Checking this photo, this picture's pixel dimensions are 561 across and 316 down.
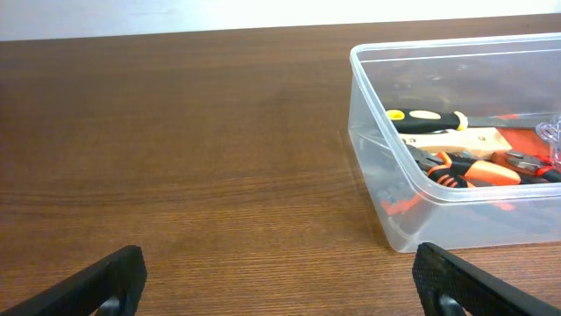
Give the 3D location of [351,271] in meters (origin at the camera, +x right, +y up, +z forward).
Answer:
(0.055, -0.089, 0.225)

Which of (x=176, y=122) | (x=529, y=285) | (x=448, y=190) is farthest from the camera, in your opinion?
(x=176, y=122)

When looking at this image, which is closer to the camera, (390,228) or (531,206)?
(531,206)

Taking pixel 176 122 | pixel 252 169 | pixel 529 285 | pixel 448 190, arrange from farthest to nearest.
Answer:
pixel 176 122 → pixel 252 169 → pixel 529 285 → pixel 448 190

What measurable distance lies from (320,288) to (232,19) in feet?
1.715

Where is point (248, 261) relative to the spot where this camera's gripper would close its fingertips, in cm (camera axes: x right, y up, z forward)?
(-2.7, -5.0, 13.8)

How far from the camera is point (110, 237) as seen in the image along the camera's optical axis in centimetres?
25.1

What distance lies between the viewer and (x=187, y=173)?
302 mm

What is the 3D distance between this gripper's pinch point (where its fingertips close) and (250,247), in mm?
155

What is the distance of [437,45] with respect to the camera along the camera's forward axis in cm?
30.4

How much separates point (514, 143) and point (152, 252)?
392 mm

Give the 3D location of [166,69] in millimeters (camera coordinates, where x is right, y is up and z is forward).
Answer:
(-186, 144, 459)

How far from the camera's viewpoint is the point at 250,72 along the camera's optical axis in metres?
0.445

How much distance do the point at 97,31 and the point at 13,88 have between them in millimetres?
195

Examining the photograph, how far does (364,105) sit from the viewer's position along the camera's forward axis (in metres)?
0.253

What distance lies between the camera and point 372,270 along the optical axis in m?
0.225

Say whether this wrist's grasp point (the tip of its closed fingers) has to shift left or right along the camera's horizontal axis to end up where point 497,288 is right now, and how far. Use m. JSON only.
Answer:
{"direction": "right", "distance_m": 0.049}

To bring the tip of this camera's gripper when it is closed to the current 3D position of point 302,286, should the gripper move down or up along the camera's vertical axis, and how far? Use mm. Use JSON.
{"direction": "down", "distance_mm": 64}

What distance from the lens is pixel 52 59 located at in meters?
0.501

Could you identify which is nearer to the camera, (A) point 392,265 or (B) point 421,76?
(A) point 392,265

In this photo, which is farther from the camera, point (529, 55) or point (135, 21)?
point (135, 21)

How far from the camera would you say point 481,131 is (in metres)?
0.321

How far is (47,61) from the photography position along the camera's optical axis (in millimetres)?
494

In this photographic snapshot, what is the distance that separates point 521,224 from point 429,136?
4.90 inches

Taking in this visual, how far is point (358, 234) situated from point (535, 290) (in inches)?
5.17

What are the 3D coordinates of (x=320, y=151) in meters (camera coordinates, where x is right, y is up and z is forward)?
(0.043, 0.008, 0.320)

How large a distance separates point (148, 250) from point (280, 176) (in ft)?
0.452
